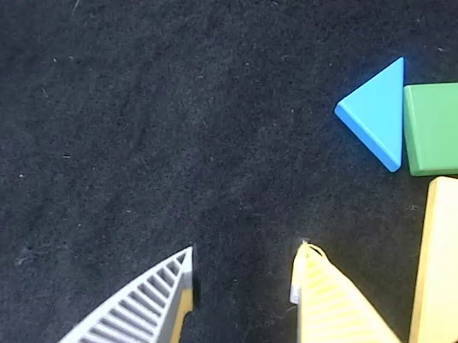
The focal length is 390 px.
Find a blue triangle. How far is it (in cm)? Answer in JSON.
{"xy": [375, 115], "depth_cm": 14.8}
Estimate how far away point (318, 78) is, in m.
0.16
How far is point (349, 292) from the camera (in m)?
0.11
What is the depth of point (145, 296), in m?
0.10
